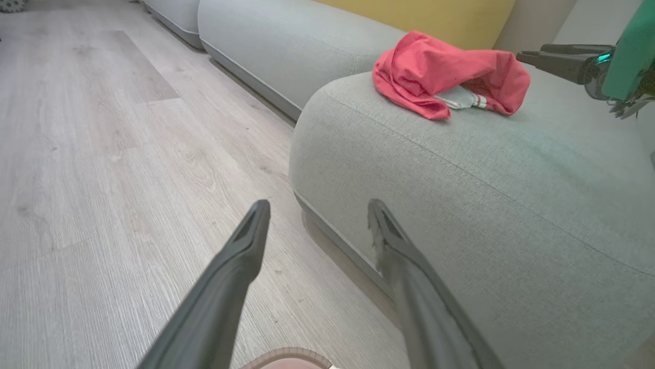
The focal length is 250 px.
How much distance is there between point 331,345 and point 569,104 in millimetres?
702

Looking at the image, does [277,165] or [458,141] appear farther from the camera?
[277,165]

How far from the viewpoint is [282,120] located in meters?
1.038

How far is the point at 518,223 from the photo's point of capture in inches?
10.87

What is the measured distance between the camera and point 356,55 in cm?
70.7

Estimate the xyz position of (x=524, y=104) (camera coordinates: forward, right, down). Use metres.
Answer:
(0.452, 0.372, -0.134)

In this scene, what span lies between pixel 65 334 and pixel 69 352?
33 millimetres

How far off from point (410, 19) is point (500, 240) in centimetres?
113.5

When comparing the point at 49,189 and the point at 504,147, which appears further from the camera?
the point at 49,189

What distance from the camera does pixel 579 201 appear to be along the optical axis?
0.277m

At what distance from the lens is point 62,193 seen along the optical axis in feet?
1.920

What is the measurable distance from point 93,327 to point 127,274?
0.099 m

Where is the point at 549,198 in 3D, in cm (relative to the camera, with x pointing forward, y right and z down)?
(28.1, 26.2, 2.6)

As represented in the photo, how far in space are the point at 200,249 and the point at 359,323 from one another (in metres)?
0.367

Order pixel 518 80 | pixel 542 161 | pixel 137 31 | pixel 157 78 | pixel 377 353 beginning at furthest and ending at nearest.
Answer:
pixel 137 31 → pixel 157 78 → pixel 377 353 → pixel 518 80 → pixel 542 161

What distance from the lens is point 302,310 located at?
1.571 feet

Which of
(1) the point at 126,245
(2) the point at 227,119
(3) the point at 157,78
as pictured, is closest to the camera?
(1) the point at 126,245

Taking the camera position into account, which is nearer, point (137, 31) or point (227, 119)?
point (227, 119)

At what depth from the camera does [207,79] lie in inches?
49.04

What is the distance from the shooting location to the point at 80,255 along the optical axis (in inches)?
18.94

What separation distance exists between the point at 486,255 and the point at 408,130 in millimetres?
187

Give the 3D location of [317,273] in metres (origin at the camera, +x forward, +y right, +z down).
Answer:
(0.542, -0.016, 0.210)

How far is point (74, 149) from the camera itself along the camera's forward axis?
0.710m
